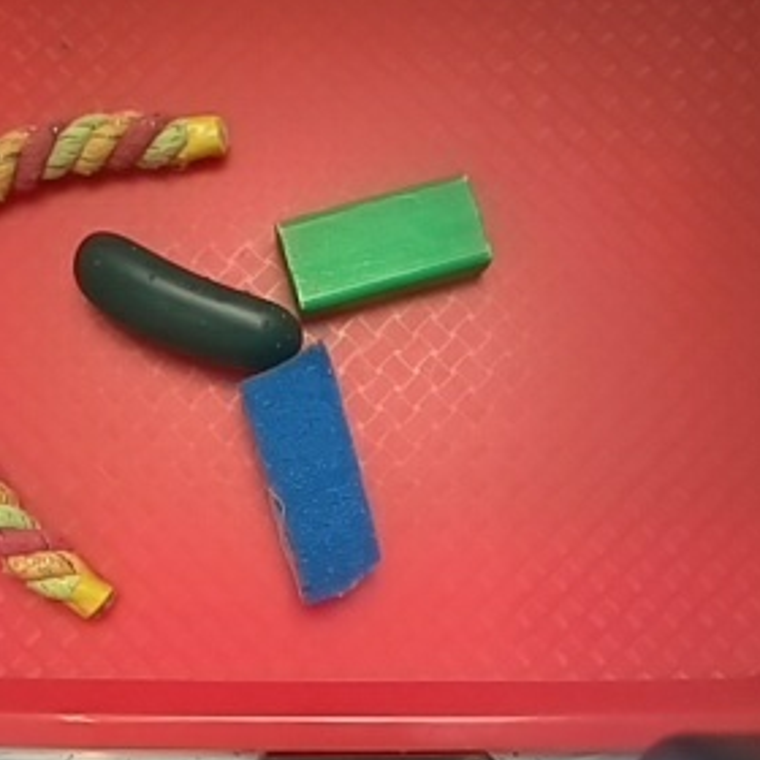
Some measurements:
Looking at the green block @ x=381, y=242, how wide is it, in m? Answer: 0.030 meters
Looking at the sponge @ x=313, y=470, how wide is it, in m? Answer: 0.027 meters
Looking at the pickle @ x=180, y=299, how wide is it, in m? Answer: 0.024 meters
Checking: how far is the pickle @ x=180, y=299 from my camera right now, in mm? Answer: 260 millimeters
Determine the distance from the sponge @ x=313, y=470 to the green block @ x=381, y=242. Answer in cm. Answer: 7.2 centimeters
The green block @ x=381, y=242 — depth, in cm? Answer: 26.8 centimeters
